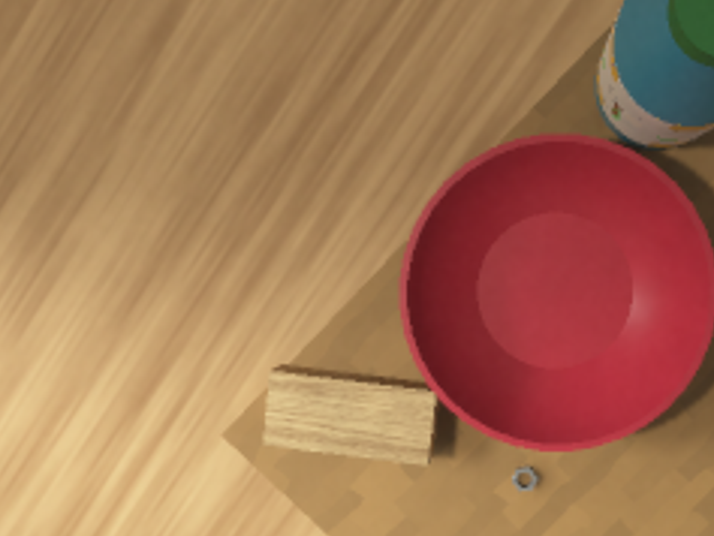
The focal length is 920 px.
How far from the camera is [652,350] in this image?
35.6cm

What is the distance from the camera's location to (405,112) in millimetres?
388

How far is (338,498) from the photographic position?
39.7cm

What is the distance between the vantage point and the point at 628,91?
11.42 inches

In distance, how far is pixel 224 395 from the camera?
40.6 cm

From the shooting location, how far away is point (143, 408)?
16.24 inches
